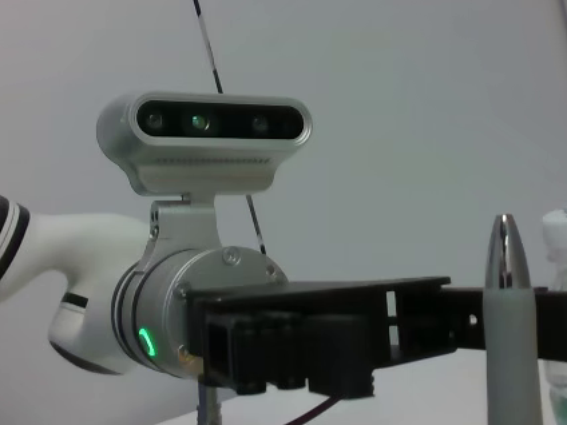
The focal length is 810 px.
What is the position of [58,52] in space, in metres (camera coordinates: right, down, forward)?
(-0.204, -0.145, 0.742)

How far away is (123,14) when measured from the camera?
2.462 ft

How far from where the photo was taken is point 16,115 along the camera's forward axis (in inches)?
29.17

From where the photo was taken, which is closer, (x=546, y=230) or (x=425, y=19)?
(x=546, y=230)

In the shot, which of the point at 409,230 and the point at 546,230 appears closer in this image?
the point at 546,230

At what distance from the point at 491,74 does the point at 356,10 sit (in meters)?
0.152

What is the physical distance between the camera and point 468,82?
0.805 m

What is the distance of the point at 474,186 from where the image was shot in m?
0.822

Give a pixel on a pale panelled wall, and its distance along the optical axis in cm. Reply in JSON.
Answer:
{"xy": [348, 7], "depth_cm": 78.3}

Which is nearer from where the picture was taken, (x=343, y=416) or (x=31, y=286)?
(x=343, y=416)

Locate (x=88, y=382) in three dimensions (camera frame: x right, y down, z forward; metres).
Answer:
(-0.180, 0.158, 0.773)

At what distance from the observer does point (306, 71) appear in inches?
31.05

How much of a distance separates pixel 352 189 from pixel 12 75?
33.5cm

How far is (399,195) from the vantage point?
2.680ft

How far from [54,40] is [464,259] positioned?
1.490 feet

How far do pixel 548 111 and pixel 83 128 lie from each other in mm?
459

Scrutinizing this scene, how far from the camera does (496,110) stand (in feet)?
2.662

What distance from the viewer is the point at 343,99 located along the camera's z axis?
31.35 inches
